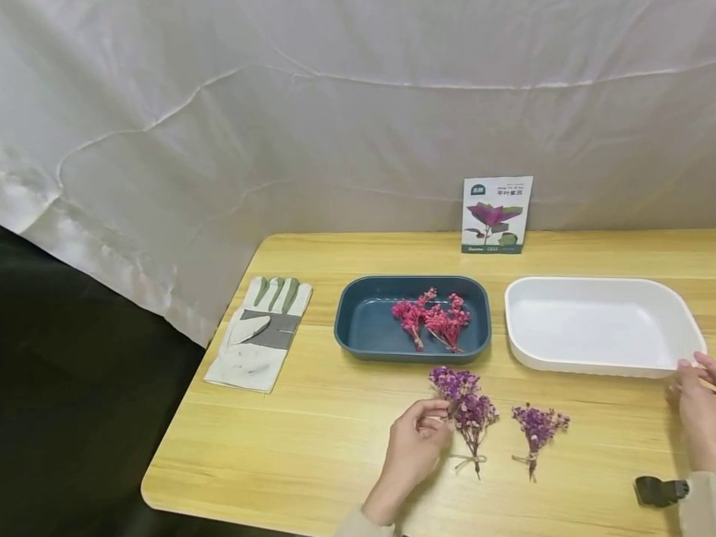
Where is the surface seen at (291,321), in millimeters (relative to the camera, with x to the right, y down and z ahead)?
(-127, 113, 699)

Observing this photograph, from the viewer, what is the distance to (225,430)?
575 millimetres

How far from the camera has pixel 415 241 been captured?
803mm

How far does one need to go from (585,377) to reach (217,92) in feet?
2.462

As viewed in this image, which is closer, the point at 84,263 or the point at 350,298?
the point at 84,263

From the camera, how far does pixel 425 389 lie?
58.0cm

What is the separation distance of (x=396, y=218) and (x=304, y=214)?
0.705 ft

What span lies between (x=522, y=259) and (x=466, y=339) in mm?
240

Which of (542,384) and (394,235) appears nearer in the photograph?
(542,384)

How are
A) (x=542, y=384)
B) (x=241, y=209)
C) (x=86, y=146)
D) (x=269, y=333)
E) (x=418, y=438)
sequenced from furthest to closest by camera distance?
(x=241, y=209) > (x=269, y=333) > (x=542, y=384) > (x=86, y=146) > (x=418, y=438)

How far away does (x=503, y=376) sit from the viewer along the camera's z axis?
1.839ft

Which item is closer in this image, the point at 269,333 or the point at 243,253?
the point at 269,333

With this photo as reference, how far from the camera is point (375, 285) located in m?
0.710

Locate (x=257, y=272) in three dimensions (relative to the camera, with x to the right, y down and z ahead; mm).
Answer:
(-219, 11, 802)

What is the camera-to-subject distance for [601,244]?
0.721 meters

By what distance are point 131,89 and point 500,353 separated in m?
0.681

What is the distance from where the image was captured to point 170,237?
1.967 feet

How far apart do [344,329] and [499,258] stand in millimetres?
349

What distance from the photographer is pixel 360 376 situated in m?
0.610

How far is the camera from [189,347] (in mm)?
642

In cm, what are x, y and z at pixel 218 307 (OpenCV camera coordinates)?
(-27.8, 8.5, 73.2)

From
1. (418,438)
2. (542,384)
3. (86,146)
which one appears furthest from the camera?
(542,384)

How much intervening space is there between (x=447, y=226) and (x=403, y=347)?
33.3 centimetres
